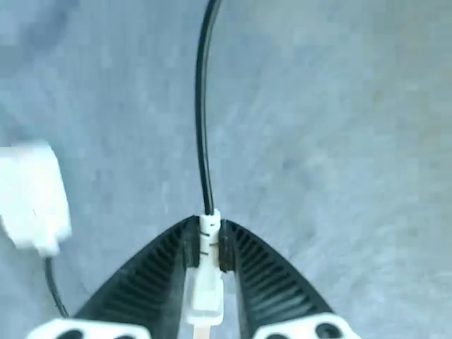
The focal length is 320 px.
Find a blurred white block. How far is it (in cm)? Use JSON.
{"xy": [32, 205], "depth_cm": 16.8}
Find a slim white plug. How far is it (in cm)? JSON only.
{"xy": [205, 283], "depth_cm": 13.0}
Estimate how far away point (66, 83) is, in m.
0.169
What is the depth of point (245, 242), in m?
0.114
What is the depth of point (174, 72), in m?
0.171
